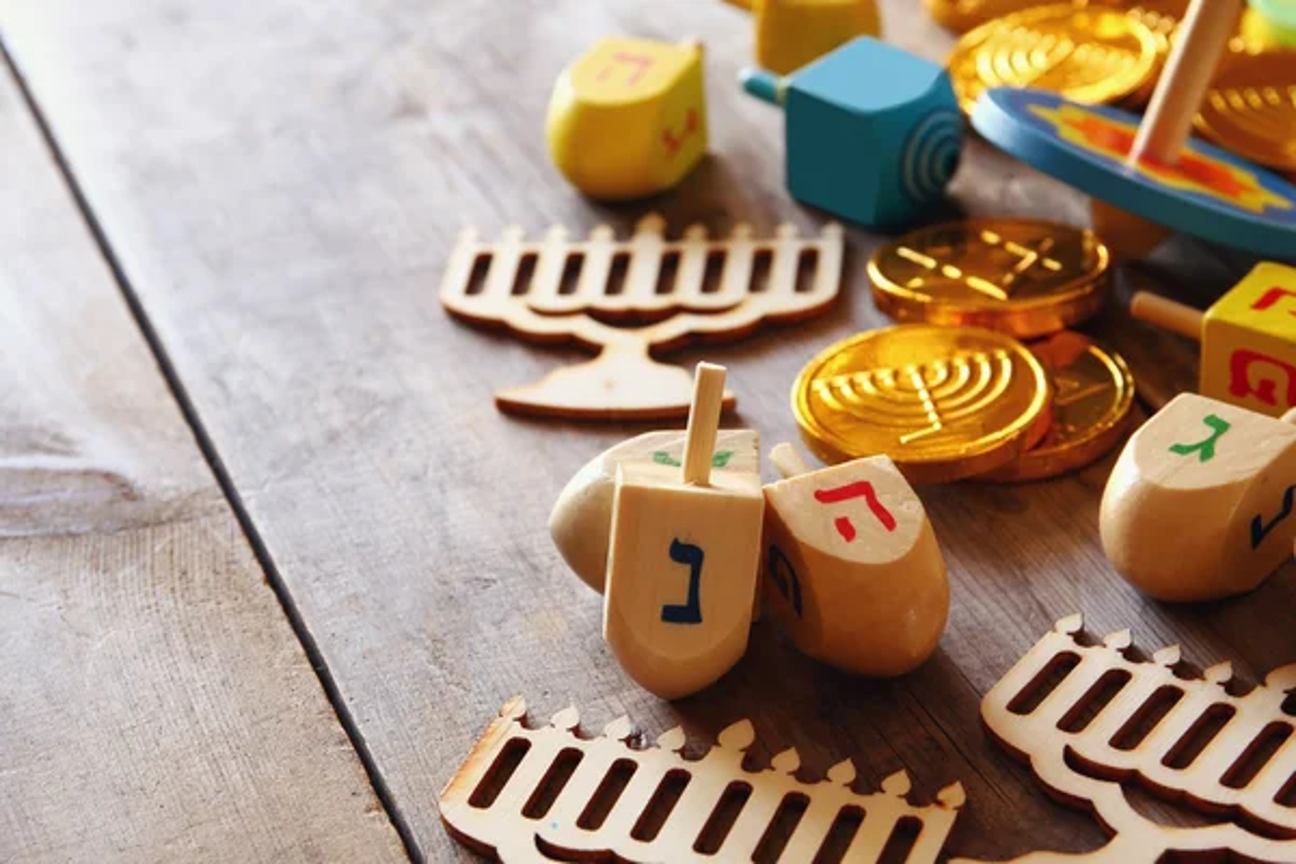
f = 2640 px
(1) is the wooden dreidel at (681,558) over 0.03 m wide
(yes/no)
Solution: no
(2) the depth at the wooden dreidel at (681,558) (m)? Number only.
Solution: 0.345
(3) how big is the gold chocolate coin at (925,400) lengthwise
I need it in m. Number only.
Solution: 0.039
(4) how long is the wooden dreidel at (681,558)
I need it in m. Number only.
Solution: 0.044
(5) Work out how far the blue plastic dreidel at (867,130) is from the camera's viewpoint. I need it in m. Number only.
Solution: 0.440
